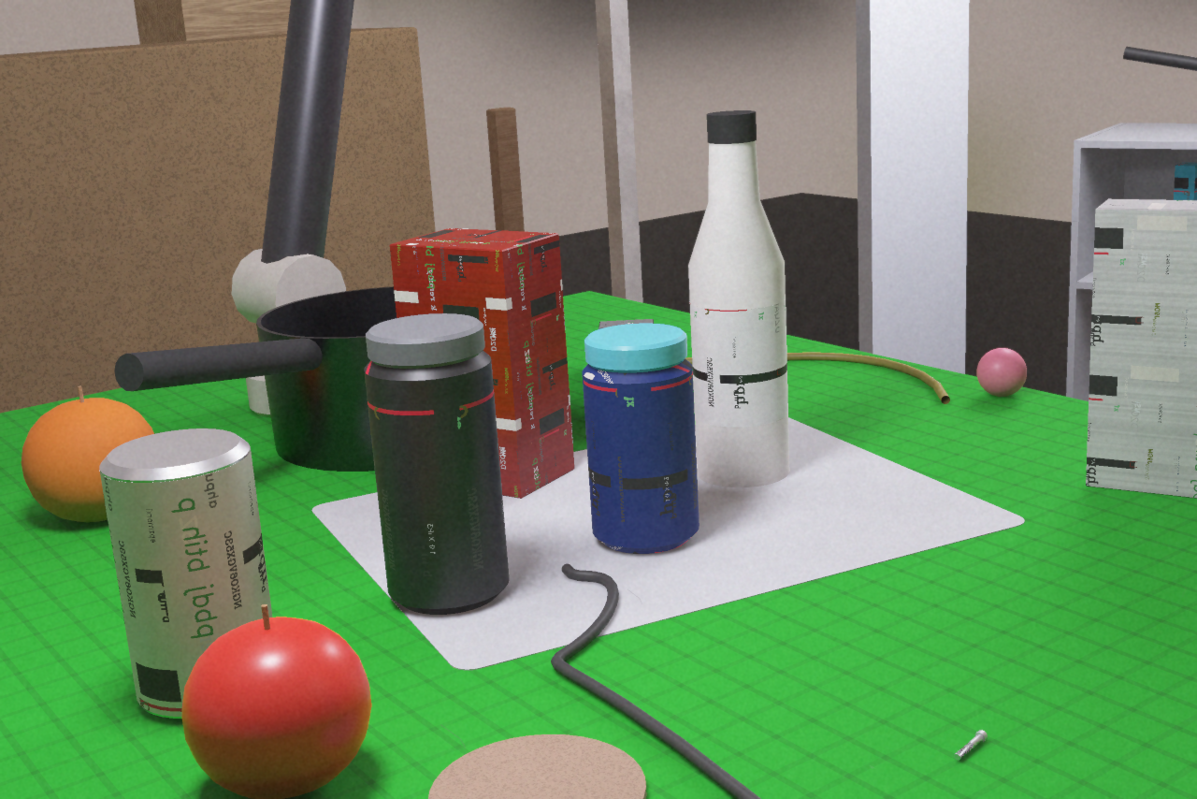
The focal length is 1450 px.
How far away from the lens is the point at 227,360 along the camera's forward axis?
0.887 m

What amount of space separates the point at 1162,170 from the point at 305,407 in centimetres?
210.8

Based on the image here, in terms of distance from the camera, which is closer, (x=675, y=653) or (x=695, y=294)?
(x=675, y=653)

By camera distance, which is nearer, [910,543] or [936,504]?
[910,543]

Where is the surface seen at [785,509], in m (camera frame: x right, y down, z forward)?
(0.113, 0.066, 0.875)

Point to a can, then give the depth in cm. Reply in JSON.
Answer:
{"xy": [182, 552], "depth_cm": 63.4}

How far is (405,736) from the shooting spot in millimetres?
635

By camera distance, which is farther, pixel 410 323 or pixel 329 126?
pixel 329 126

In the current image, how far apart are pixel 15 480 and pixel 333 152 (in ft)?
1.115

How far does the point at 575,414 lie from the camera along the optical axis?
1096mm

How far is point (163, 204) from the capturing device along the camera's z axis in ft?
7.923

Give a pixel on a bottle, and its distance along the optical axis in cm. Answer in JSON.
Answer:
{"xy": [738, 319], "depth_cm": 88.7}

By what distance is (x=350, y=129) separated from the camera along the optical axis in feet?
8.495

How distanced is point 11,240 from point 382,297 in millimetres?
1392

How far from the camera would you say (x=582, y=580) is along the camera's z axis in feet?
2.577

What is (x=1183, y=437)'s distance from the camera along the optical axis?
0.847 metres

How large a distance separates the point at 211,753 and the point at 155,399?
0.697 meters

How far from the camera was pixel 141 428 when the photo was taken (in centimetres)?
91.9

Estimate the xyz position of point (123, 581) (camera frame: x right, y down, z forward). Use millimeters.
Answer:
(-212, 81, 647)
